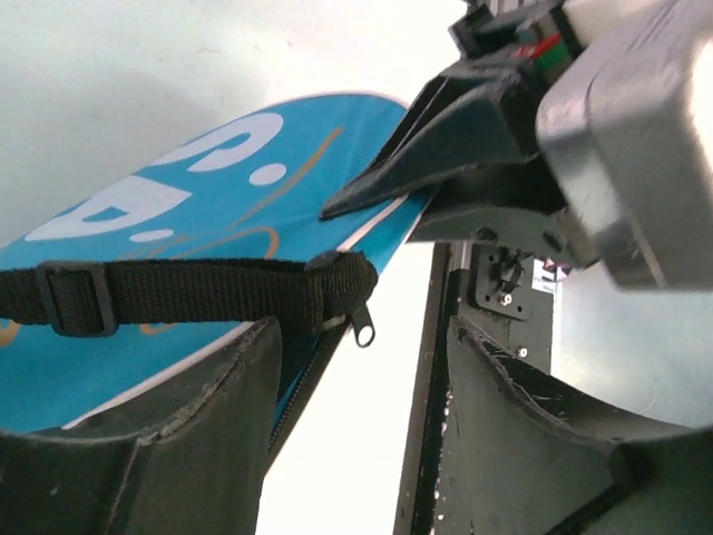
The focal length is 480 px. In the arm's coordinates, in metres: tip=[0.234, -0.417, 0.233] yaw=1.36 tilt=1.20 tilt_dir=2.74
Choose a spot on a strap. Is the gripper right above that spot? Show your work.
Strap: at (82, 298)
Spot straight below the gripper: (341, 333)
Gap right in the image: about -0.080 m
Gap up in the image: about 0.007 m
Image right, in the arm's axes = (cos(yaw), sin(yaw)) = (cos(1.36), sin(1.36)) = (0.209, 0.978)
Image up, in the arm's axes = (-sin(yaw), cos(yaw)) = (-0.978, 0.209)
Move = gap right * image right + gap up * image up = -0.080 * (0.209, 0.978) + 0.007 * (-0.978, 0.209) = (-0.024, -0.077) m
New position = tip + move = (0.234, -0.417) + (-0.024, -0.077) = (0.210, -0.494) m
Distance to move = sqrt((-0.024)^2 + (-0.077)^2) = 0.081 m
Lined up (within 0.02 m)? 0.081 >= 0.02, so no
